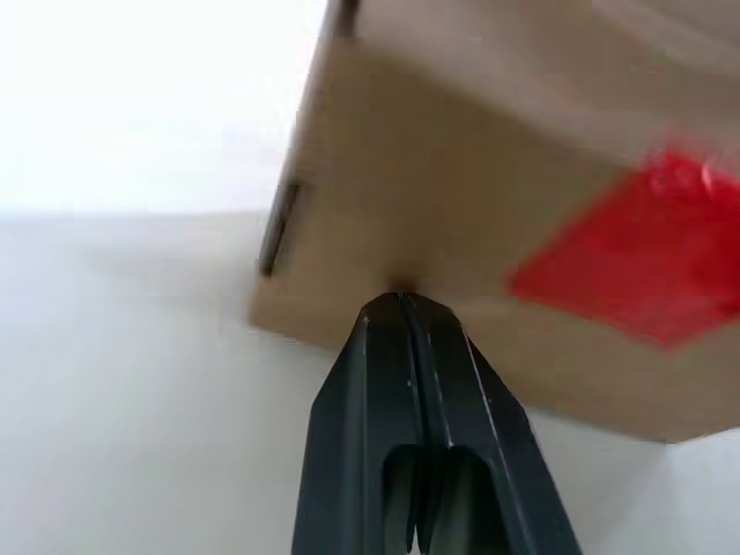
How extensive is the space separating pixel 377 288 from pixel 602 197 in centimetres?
4.2

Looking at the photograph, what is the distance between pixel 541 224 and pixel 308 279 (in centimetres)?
4.4

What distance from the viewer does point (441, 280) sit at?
0.278ft

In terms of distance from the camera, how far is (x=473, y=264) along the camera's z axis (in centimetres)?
8.0

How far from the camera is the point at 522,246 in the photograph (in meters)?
0.074

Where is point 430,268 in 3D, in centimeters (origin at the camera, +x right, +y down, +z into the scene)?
(1.1, -0.2, 8.2)

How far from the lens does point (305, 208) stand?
0.073 m

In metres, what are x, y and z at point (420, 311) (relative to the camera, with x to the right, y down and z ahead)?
(0.008, 0.005, 0.075)

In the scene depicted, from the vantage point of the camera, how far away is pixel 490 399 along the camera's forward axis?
63 millimetres

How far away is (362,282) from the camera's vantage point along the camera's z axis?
0.287ft

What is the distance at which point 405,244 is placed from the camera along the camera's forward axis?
0.255 ft

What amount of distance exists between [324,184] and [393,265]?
0.022 meters

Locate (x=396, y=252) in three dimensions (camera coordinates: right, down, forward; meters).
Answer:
(0.005, -0.005, 0.080)

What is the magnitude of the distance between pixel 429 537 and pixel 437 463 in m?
0.014

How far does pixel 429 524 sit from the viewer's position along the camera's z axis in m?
0.063

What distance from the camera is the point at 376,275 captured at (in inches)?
3.37
